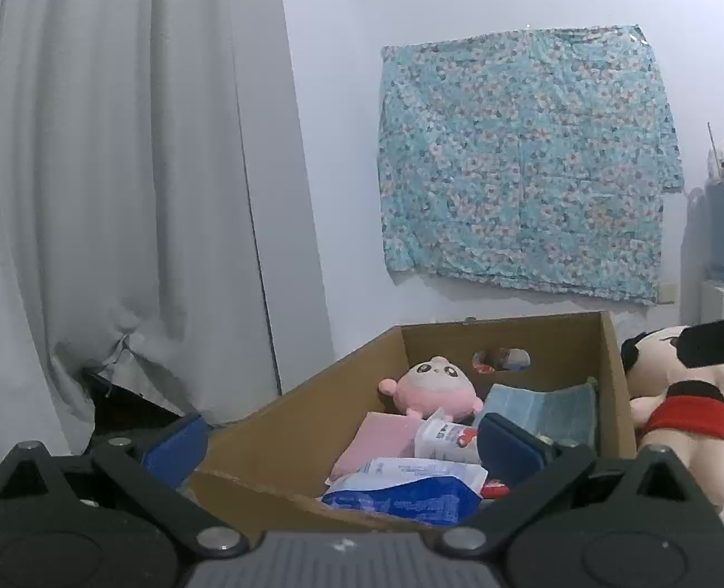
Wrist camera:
**Question:** Tell which is farther away: the blue floral cloth at pixel (522, 158) or the point at (494, 377).
**Answer:** the blue floral cloth at pixel (522, 158)

**Question:** What's the camera's distance to the point at (268, 170)? Roughly is fine. Write numbers in words.
**Answer:** one hundred fifty centimetres

**Question:** Can you tell how far the point at (224, 91) is from the camera? Roughly is fine. Write numbers in words.
**Answer:** one hundred forty-six centimetres

**Question:** How far would I have to move to get from the point at (224, 91) to the blue floral cloth at pixel (522, 158) in a straight line? Roughly is fine. Write numbers in words.
**Answer:** one hundred twenty-seven centimetres

**Question:** What is the depth value of the point at (264, 205)? Roughly is fine. Write numbers in words.
**Answer:** one hundred fifty-four centimetres

